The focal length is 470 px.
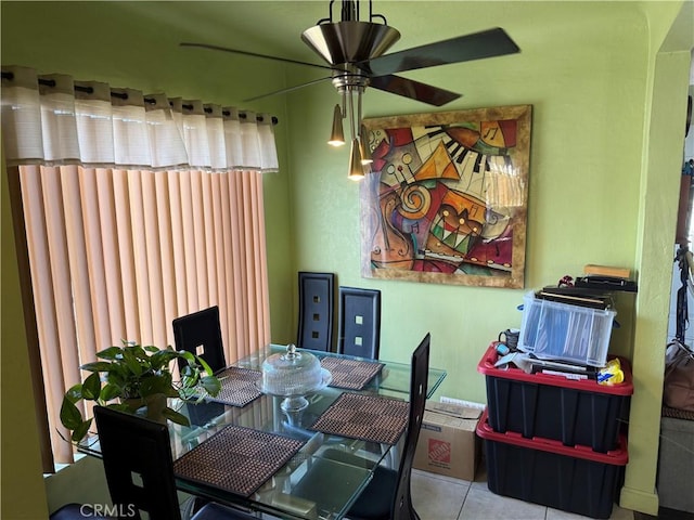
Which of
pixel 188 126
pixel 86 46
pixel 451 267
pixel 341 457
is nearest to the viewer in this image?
pixel 341 457

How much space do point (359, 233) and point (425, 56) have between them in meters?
1.92

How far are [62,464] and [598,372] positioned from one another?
98.4 inches

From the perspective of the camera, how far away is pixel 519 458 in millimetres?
2512

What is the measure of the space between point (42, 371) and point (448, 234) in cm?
223

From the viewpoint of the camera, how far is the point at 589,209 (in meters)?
2.65

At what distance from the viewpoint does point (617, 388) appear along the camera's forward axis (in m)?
2.23

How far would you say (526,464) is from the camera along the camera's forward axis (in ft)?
8.21

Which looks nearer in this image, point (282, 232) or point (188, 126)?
point (188, 126)

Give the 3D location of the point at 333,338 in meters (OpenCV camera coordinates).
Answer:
(-0.10, 0.57, 3.43)

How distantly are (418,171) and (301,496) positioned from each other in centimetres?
207

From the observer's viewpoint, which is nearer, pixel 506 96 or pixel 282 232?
pixel 506 96

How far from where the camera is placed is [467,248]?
2.92 meters

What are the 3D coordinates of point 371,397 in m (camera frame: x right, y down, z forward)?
(0.11, 0.62, 2.13)

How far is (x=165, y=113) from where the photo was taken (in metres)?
2.30

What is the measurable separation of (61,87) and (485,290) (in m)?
2.42

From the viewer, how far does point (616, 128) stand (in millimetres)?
2533

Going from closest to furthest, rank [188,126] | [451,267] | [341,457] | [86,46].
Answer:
[341,457]
[86,46]
[188,126]
[451,267]

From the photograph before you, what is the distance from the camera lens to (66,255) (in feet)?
6.51

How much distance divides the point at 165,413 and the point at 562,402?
1864mm

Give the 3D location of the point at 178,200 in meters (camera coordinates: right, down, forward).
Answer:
(-0.91, -0.32, 2.55)

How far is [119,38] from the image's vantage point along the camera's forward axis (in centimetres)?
221

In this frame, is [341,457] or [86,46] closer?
[341,457]
